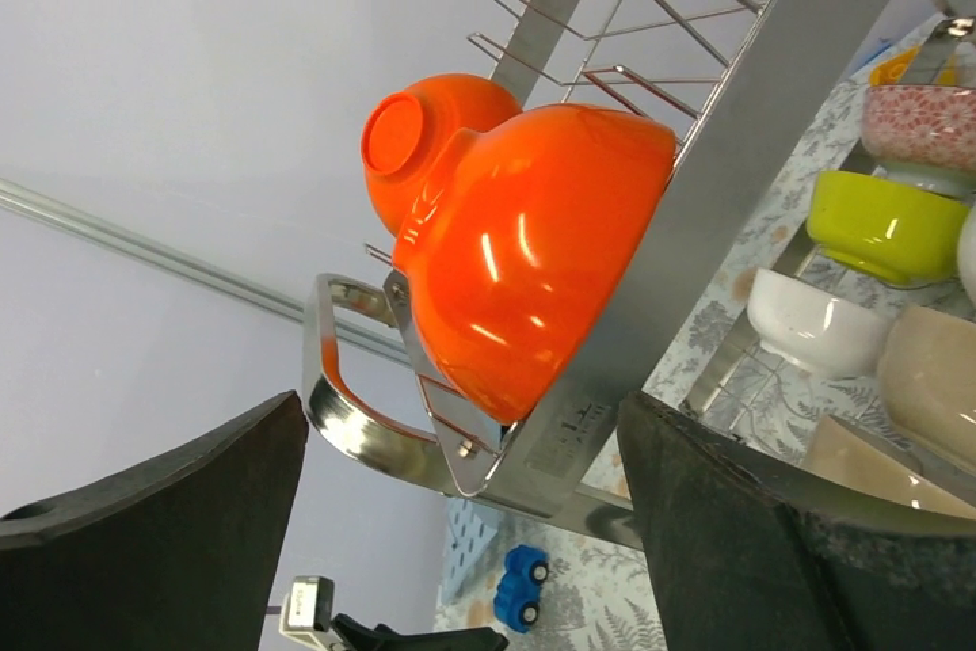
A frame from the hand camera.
400 millimeters forward along the gripper axis — would that still leave it short of the white bowl @ (815, 328)?
Answer:
No.
Fingertips to the yellow bowl @ (883, 224), what's the distance in millimeters? Leave out the unit.
Answer:
346
Camera view: the white bowl @ (815, 328) left or right of the gripper?
Answer:
right
